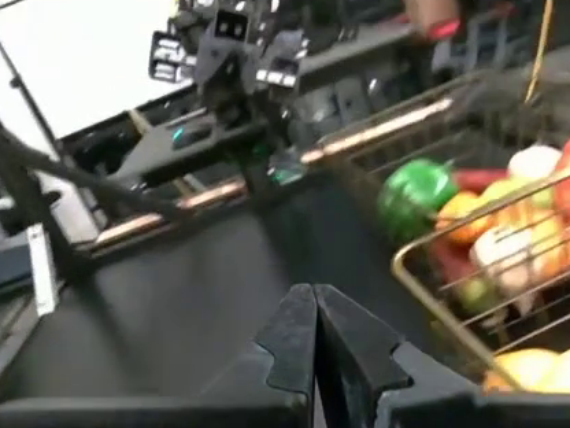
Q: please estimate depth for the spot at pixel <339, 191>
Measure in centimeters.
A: About 69.7 centimeters
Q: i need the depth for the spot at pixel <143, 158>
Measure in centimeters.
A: About 117.7 centimeters
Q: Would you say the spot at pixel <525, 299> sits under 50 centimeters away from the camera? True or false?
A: True
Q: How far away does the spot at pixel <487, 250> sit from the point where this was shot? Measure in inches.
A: About 12.6 inches
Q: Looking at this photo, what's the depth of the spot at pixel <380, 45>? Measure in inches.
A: About 41.2 inches
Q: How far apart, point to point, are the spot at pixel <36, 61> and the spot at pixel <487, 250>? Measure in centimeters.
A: About 343.8 centimeters
